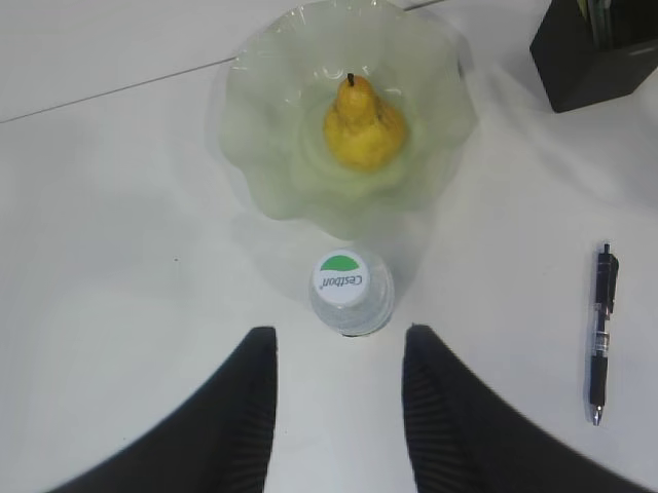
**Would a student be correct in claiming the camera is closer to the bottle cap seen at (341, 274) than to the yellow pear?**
yes

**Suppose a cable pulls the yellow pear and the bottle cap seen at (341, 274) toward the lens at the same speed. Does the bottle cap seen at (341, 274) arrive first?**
yes

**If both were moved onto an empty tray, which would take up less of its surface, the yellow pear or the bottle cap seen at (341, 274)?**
the bottle cap

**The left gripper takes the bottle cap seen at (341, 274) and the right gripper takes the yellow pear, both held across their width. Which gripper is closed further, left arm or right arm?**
left arm

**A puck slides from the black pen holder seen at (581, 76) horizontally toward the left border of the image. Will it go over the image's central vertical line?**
yes

